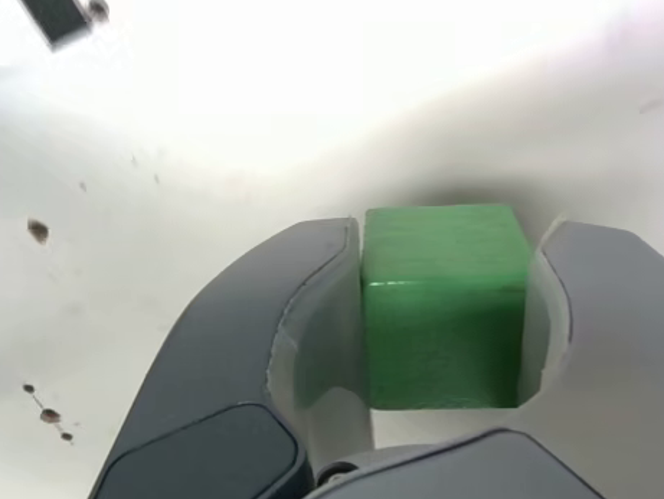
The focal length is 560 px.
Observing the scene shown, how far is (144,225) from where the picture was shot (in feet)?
0.841

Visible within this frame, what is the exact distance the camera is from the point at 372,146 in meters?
0.230

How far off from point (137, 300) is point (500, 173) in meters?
0.179

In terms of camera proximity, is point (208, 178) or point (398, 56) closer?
point (398, 56)

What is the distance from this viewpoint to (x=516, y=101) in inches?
8.53

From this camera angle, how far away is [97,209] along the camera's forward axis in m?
0.255

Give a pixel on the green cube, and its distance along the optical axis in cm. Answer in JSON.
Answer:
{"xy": [445, 307], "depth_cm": 11.8}

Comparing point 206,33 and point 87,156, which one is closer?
point 206,33

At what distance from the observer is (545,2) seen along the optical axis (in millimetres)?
200

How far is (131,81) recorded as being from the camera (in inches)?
8.96

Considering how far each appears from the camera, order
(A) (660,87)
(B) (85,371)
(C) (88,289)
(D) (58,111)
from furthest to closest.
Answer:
1. (B) (85,371)
2. (C) (88,289)
3. (D) (58,111)
4. (A) (660,87)

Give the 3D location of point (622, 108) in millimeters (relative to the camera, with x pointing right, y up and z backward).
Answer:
(113, 54, -214)

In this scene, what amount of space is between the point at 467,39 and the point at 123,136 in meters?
0.143

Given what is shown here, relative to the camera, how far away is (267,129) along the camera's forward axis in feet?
0.758

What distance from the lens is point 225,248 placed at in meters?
0.258

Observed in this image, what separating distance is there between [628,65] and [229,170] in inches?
6.35

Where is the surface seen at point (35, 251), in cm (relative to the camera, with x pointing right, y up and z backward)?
(-13.8, -0.1, -26.8)
